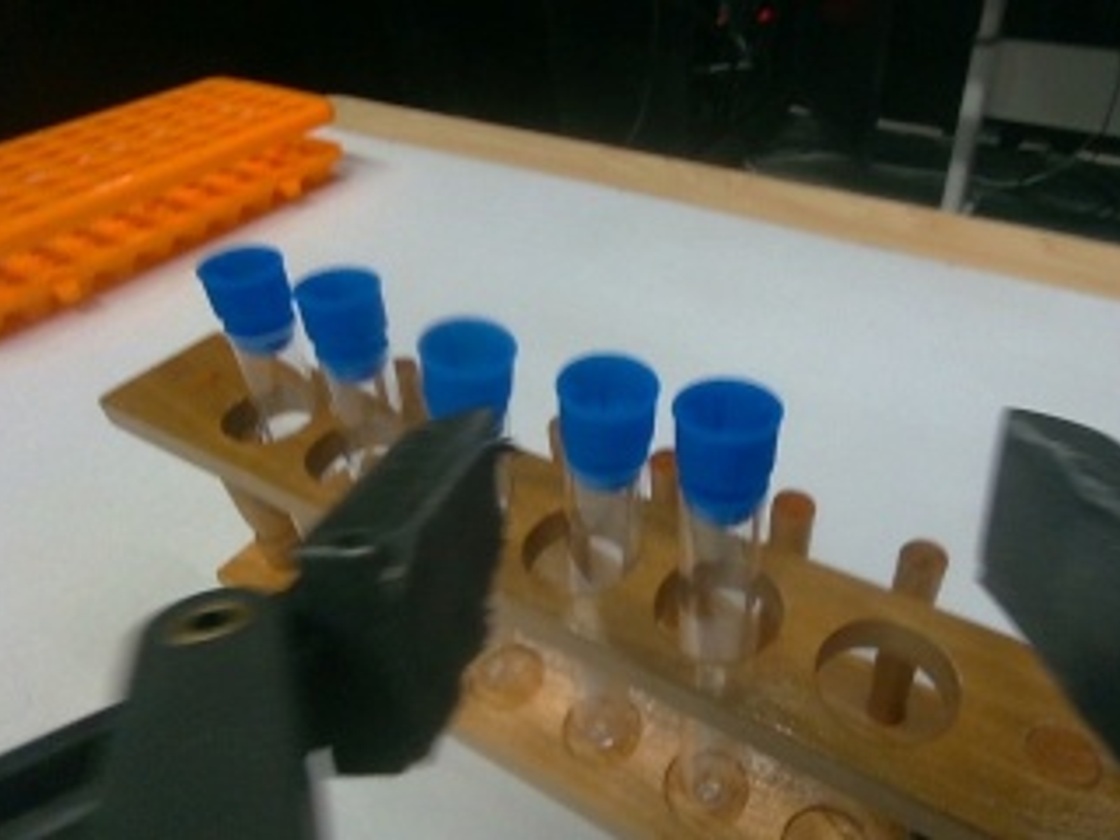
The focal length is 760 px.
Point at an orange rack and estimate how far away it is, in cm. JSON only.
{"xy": [78, 201], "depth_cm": 37.5}
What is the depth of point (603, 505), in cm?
13.1
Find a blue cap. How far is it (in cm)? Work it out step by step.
Location: (726, 411)
Edge pixels: (728, 379), (728, 523)
Apparent size = 523 - 379 = 144 px
True size: about 2.2 cm
Depth = focal length * true size / apparent size = 760 * 2.2 / 144 = 11.6 cm
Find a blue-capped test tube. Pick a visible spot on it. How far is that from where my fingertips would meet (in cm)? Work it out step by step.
Where the fingertips would meet: at (727, 463), depth: about 11.2 cm
Blue-capped test tube: at (243, 274), depth: about 15.4 cm
Forward = object depth - fingertip depth = 15.4 - 11.2 = 4.2 cm
Right of the fingertips: about -9.5 cm
Down from the fingertips: about -3.6 cm
Straight-line distance = sqrt(forward^2 + right^2 + down^2) = sqrt(4.2^2 + (-9.5)^2 + (-3.6)^2) = 11.0 cm
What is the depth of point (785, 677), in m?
0.123
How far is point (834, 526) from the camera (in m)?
0.258
